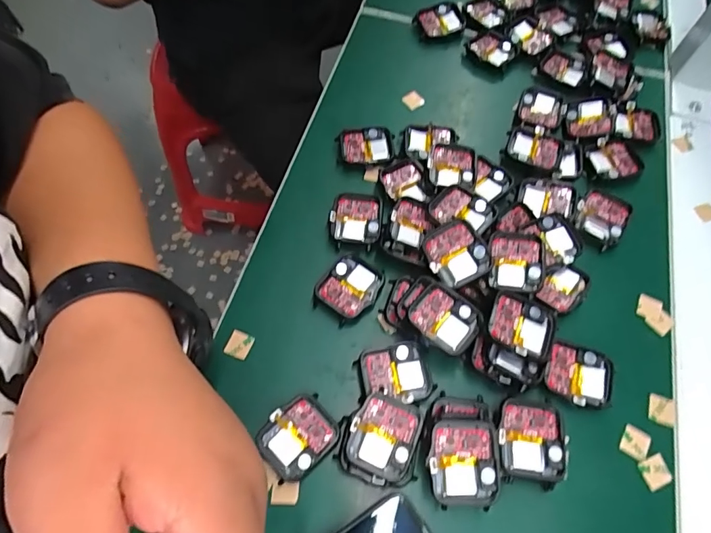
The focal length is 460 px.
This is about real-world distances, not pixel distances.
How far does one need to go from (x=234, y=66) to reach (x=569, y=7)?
423 millimetres

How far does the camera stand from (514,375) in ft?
0.92

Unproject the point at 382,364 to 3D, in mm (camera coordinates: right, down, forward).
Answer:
(17, 63, 294)

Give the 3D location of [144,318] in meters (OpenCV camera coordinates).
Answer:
(-0.089, 0.022, 0.193)

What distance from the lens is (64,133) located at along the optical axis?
27.6 cm

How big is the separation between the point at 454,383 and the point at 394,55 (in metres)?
0.31

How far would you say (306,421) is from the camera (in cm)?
27.5

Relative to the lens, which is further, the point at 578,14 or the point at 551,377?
the point at 578,14

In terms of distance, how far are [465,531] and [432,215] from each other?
20.1 centimetres

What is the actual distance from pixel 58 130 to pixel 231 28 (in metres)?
0.39

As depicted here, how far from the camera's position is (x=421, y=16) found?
44.2cm

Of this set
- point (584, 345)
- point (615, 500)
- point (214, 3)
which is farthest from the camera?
point (214, 3)

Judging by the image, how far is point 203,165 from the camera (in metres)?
1.28

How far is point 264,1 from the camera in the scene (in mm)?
584

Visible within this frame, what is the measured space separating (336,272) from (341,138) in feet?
0.41

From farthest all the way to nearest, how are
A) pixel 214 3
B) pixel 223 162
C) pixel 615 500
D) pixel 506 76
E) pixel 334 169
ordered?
pixel 223 162, pixel 214 3, pixel 506 76, pixel 334 169, pixel 615 500

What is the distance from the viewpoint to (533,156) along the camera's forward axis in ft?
1.19

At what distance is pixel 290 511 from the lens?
0.26m

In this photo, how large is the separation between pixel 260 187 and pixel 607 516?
1111 millimetres

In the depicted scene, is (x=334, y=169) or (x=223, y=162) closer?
(x=334, y=169)

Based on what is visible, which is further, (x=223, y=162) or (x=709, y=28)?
(x=223, y=162)

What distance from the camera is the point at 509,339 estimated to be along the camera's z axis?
28.2 centimetres

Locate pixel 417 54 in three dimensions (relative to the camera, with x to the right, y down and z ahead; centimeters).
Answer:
(6.0, -20.5, 44.3)
